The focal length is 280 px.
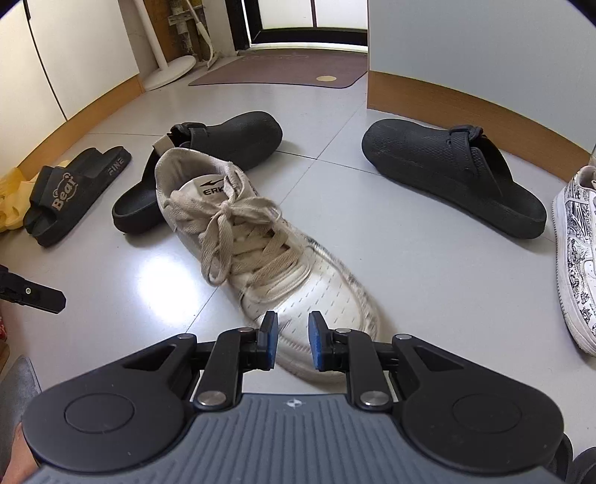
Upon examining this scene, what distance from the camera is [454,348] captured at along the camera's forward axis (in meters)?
0.229

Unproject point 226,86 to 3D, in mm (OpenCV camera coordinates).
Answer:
(-213, -504, 699)

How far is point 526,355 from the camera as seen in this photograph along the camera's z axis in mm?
205

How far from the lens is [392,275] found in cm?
28.7

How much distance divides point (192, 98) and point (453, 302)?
819 mm

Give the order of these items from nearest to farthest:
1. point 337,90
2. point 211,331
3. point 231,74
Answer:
1. point 211,331
2. point 337,90
3. point 231,74

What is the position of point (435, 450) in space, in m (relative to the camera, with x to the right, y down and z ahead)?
(0.026, 0.037, 0.039)

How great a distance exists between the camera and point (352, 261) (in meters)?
0.303

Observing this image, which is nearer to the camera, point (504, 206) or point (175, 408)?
point (175, 408)

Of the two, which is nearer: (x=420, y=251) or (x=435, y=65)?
(x=420, y=251)

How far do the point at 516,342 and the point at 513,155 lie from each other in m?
0.391

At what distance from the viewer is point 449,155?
0.954ft

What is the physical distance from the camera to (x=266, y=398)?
0.059 meters

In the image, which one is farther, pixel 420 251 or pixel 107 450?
pixel 420 251

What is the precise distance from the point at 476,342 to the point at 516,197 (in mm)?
213

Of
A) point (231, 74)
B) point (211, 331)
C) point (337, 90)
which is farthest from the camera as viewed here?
point (231, 74)

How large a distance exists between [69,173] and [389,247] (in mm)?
569

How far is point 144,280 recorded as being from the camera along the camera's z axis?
0.319 m

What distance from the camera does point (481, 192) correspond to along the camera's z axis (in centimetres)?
28.5

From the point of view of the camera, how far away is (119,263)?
0.341 metres

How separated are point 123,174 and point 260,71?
1.841 feet

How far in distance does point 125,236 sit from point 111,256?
1.54 inches

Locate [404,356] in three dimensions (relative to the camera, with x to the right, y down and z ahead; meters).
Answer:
(0.032, 0.031, 0.076)
